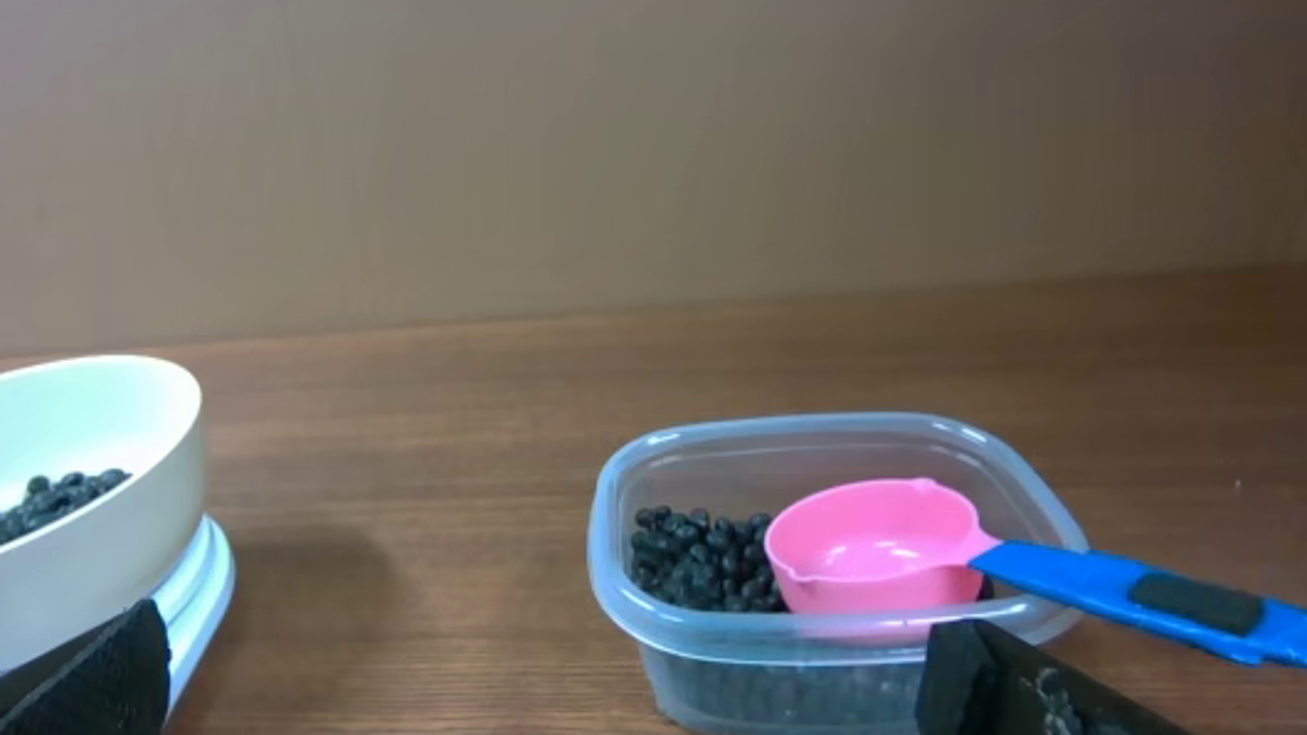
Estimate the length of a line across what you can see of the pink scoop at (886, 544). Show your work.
Real size ≈ 7.4 cm
Edge pixels: (765, 551), (992, 539)
Apparent size = √((992 - 765)² + (551 - 539)²) = 227 px
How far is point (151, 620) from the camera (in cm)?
9.1
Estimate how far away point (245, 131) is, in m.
0.586
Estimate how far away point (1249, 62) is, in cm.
52.6
